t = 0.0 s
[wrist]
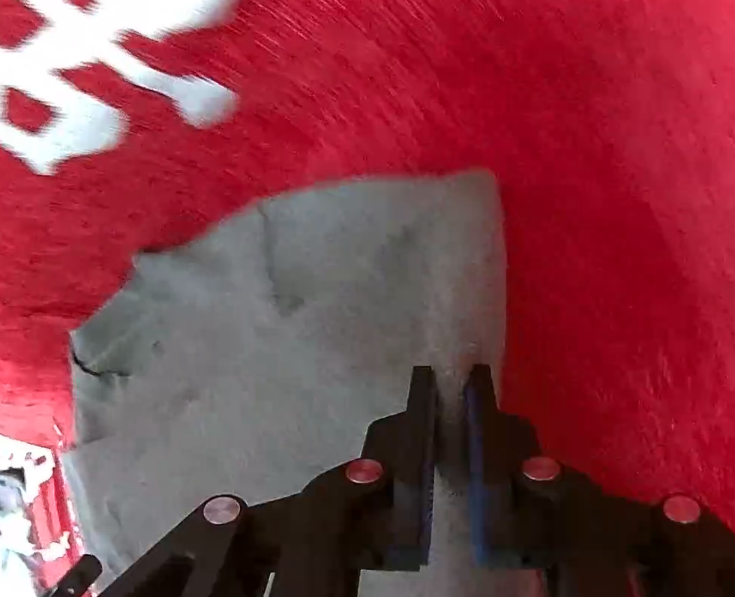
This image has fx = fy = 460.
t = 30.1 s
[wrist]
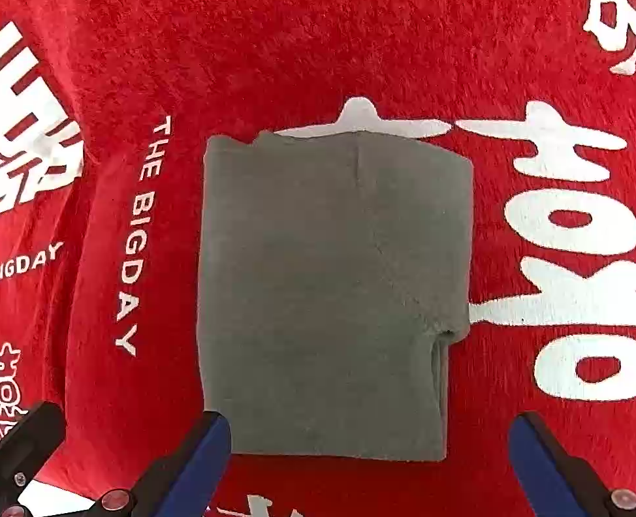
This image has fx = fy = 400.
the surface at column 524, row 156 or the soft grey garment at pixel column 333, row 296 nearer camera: the soft grey garment at pixel column 333, row 296
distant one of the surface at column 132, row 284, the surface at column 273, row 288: the surface at column 132, row 284
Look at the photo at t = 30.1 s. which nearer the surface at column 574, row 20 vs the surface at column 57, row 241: the surface at column 574, row 20
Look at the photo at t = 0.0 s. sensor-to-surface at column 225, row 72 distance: 18.4cm
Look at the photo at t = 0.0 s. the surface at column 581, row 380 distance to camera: 14.0cm
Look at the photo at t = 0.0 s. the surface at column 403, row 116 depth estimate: 19.1cm
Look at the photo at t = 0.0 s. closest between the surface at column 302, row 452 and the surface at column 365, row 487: the surface at column 365, row 487
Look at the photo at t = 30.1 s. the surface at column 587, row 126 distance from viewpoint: 32.1cm
